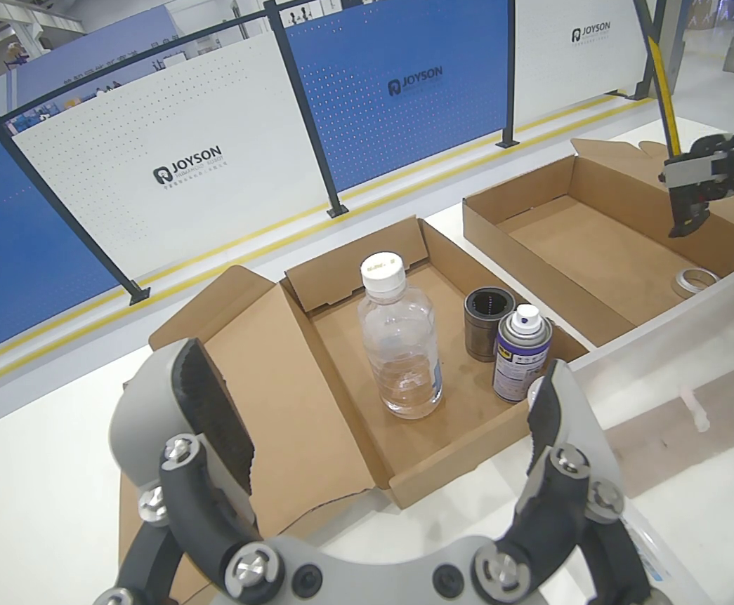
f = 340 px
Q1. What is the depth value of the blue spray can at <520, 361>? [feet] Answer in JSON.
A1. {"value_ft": 0.9}

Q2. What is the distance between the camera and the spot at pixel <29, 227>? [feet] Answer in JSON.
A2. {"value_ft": 6.3}

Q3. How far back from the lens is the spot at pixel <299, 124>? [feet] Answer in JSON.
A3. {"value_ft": 7.2}

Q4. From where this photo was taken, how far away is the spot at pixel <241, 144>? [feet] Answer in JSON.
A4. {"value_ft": 7.0}

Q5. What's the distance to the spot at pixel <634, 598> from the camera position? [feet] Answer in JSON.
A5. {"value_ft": 0.2}

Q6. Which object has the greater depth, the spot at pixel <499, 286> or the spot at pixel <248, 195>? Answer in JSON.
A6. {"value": "spot at pixel <248, 195>"}

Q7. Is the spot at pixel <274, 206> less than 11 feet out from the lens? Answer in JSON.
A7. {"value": true}

